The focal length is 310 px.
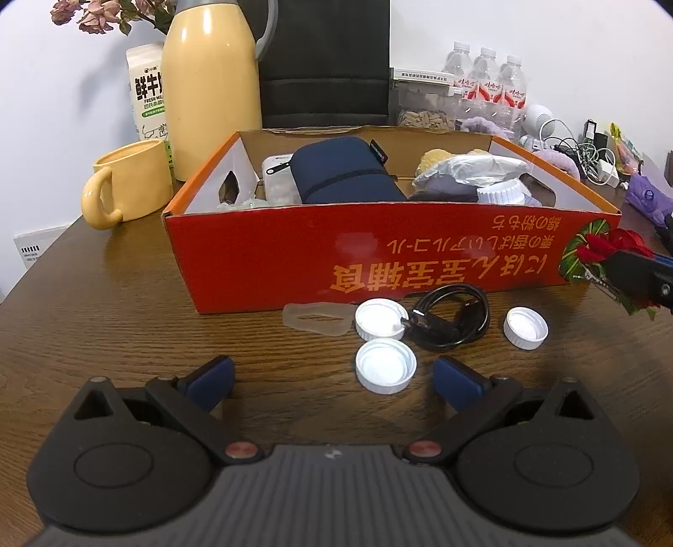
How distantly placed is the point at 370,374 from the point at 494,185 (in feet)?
0.582

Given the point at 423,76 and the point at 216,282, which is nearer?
the point at 216,282

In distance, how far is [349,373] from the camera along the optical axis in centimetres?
15.5

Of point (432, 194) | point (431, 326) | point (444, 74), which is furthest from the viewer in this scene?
point (444, 74)

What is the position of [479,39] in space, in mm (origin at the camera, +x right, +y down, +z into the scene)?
(300, -501, 456)

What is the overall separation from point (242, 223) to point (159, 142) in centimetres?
25.6

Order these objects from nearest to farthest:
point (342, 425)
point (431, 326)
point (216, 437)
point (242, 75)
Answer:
point (216, 437)
point (342, 425)
point (431, 326)
point (242, 75)

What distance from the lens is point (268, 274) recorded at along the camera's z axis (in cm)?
17.0

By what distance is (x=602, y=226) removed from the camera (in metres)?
0.173

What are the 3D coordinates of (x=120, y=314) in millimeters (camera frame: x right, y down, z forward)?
(-154, 24, 188)

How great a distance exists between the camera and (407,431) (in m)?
0.129

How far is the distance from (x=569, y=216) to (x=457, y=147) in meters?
0.225

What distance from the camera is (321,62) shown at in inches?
16.56

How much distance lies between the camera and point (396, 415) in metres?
0.136

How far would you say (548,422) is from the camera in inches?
2.29

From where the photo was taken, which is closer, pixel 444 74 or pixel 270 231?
pixel 270 231

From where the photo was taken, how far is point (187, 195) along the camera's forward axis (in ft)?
0.552

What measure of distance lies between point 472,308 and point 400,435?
9.1 centimetres

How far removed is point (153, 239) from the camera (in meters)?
0.269

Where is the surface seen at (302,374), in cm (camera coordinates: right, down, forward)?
(-1.7, 4.7, 15.6)

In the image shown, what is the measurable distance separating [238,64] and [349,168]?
0.256 metres

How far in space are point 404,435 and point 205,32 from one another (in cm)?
44.3

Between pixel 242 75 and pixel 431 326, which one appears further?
pixel 242 75
